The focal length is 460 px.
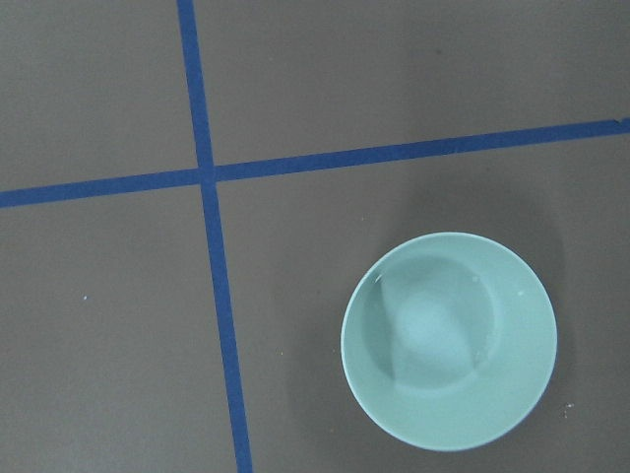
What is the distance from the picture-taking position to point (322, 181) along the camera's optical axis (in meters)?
0.295

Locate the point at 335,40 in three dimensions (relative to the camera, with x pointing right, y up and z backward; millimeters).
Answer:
(13, 125, -290)

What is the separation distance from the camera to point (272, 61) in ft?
0.949

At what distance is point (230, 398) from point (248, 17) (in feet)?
0.807

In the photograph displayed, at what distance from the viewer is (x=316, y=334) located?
0.988ft

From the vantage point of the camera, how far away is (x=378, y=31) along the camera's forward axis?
29.0 cm

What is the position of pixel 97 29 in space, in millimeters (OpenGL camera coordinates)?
(-136, 131, -286)

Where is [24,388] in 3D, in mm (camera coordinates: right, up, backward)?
(-191, -99, -298)

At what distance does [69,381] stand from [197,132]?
0.601 ft

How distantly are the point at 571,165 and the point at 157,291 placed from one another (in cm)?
28.2

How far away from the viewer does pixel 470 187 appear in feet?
0.975

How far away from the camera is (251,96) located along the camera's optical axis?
0.952 feet

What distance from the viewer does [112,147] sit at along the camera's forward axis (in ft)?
0.952

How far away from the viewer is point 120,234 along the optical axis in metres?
0.294

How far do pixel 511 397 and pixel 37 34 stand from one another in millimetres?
373

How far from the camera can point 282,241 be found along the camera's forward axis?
297mm

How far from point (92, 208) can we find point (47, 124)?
5.9 centimetres

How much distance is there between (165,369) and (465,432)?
7.58 inches
